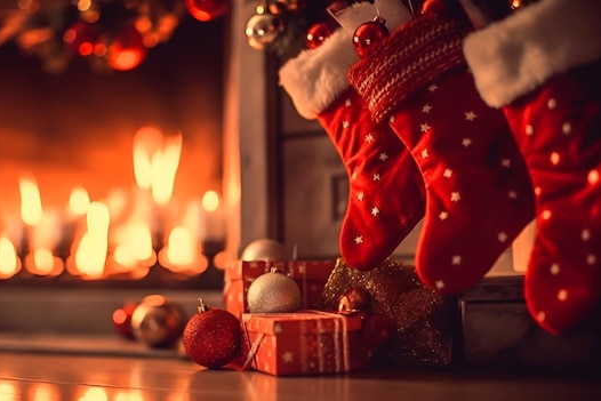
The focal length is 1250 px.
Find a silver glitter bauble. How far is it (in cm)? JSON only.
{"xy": [273, 294], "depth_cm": 157.9}
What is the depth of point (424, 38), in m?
1.460
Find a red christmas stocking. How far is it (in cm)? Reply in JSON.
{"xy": [449, 149], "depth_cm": 145.0}
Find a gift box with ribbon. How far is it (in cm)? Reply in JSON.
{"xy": [305, 343], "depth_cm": 150.4}
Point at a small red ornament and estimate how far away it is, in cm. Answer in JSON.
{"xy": [213, 337], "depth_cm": 157.8}
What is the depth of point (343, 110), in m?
1.618
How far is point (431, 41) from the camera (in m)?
1.457
